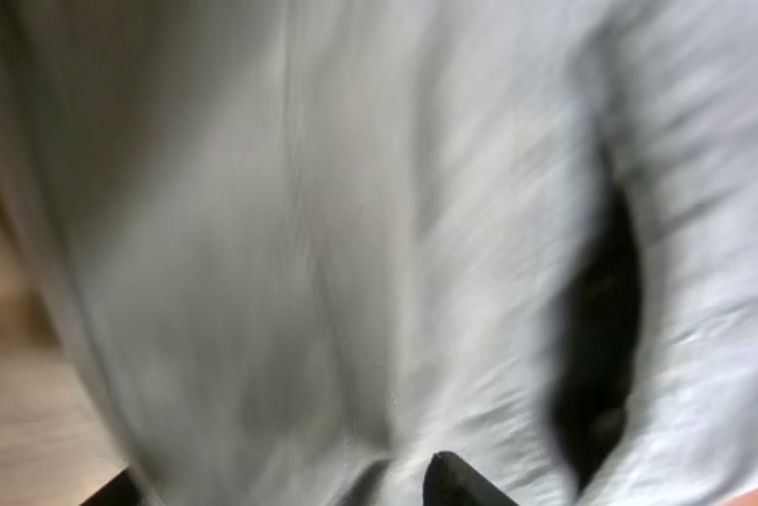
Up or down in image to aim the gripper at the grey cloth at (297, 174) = up
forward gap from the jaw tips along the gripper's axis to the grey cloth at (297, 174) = 0.9 in
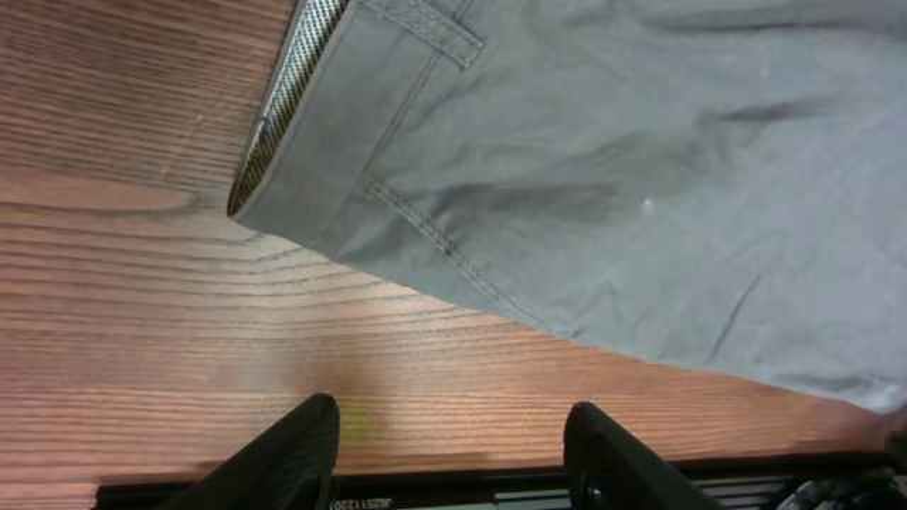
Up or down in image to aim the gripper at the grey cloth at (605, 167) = up
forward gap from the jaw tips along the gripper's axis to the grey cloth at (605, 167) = 5.8 in
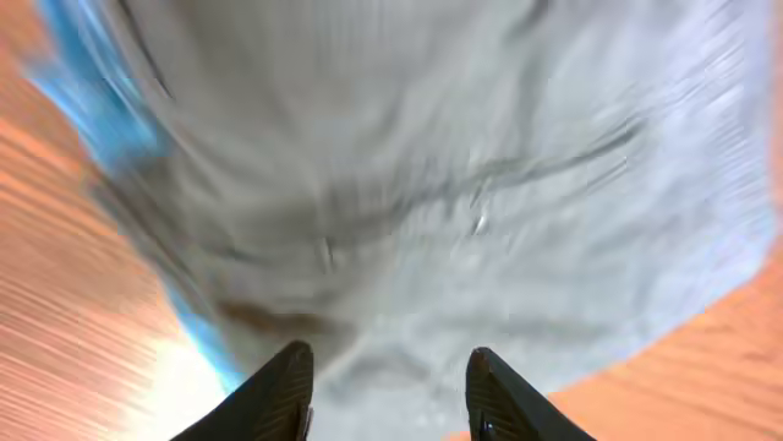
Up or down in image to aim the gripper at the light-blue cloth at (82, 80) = up
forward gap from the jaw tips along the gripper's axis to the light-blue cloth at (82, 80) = 5.1 in
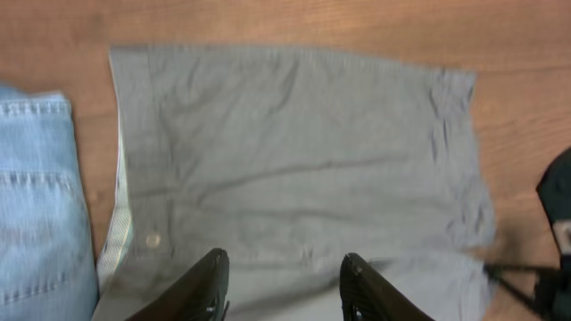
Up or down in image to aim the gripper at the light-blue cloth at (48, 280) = down
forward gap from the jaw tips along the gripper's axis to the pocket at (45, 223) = 6.0 in
